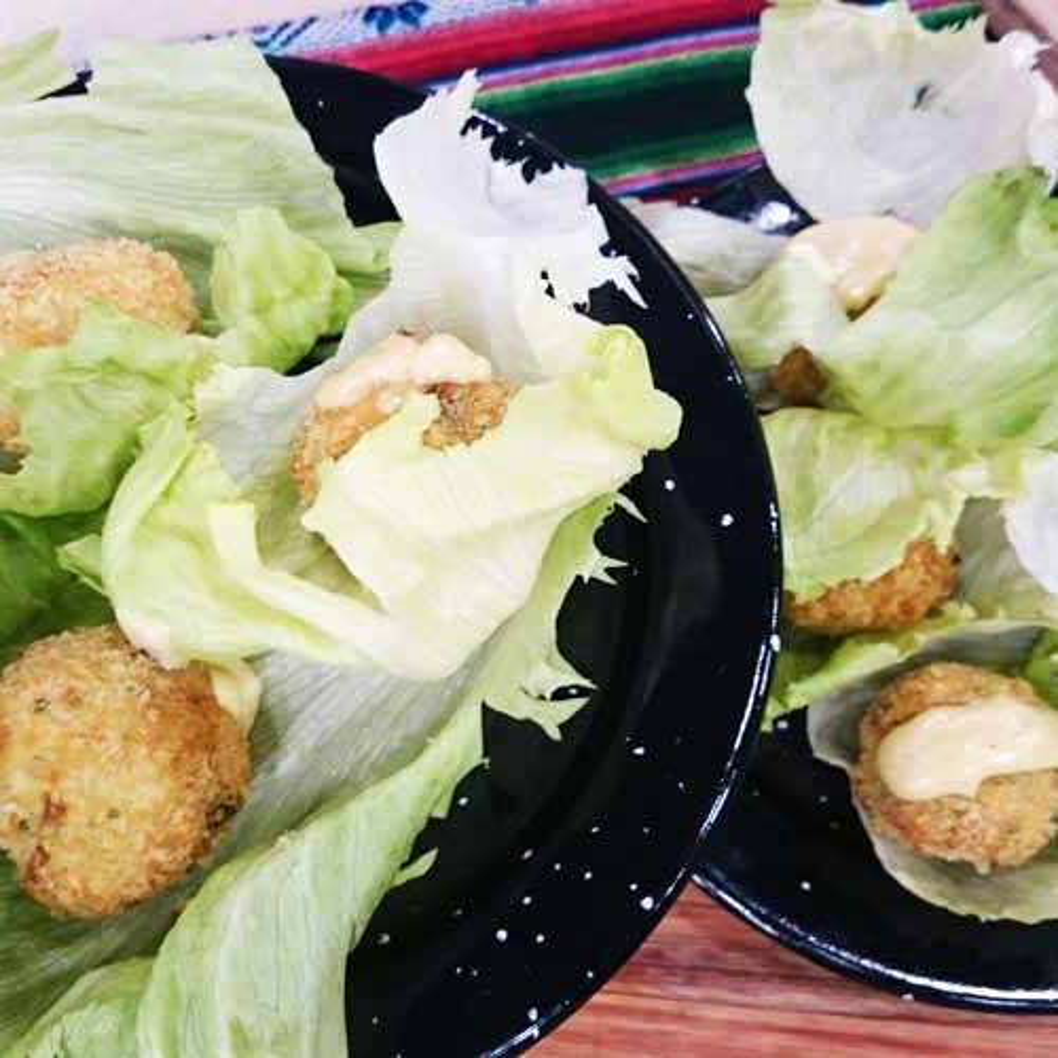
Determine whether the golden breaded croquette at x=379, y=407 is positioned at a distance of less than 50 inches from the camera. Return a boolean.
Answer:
true
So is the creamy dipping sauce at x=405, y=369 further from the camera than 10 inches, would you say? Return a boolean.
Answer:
true
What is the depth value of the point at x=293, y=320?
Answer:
23.9 inches
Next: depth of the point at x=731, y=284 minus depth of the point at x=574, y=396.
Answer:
8.1 inches
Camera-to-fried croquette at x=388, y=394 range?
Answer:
22.5 inches
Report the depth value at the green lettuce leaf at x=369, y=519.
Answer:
20.8 inches
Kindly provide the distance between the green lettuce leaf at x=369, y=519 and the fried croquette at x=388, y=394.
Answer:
2.1 inches
